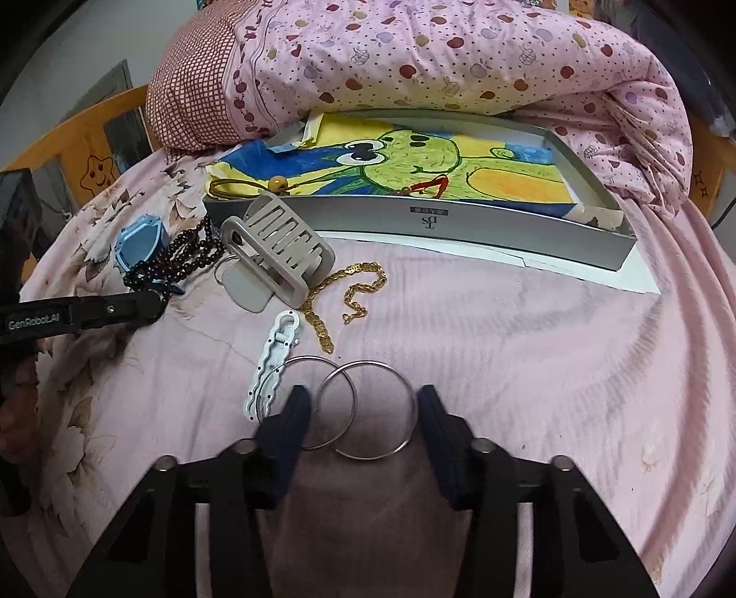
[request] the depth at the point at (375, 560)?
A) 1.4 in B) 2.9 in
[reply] B
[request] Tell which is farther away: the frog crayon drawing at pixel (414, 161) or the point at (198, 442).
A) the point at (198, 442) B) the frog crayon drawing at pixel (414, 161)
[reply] B
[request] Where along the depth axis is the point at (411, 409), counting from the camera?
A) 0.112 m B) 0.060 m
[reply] A
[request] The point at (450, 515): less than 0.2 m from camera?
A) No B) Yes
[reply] B
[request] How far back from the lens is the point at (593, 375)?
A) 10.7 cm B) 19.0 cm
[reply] A
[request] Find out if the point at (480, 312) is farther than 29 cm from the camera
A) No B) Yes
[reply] A
